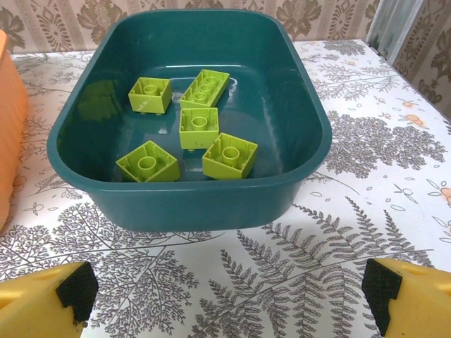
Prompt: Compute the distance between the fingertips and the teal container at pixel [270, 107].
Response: approx. 20.9 cm

